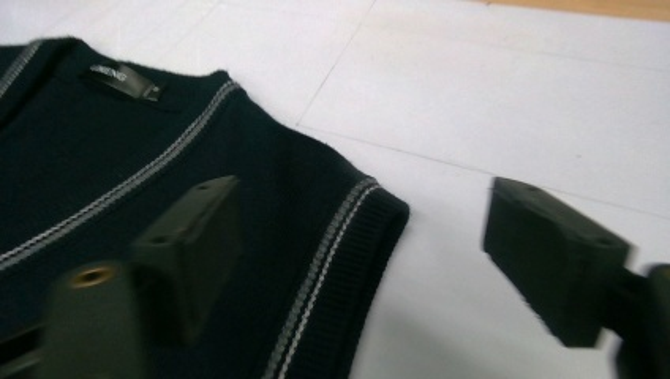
### Pixel column 24, row 291 and pixel column 411, row 59: how much farther off is the second one?
Approximately 7.5 centimeters

### How far does pixel column 201, row 177 lie from the point of view of this shot?
Approximately 16.8 centimeters

### how far away is the vest seen at column 97, row 158 from the camera in this shot
Approximately 17.7 centimeters

### Checking: how far is pixel column 130, row 87 from my camera right now?
Approximately 20.9 centimeters

### Who's farther from the camera here, pixel column 561, row 285 or pixel column 288, row 269?
Pixel column 288, row 269

### Need depth of pixel column 289, row 191 from the camera.
Approximately 15.7 centimeters

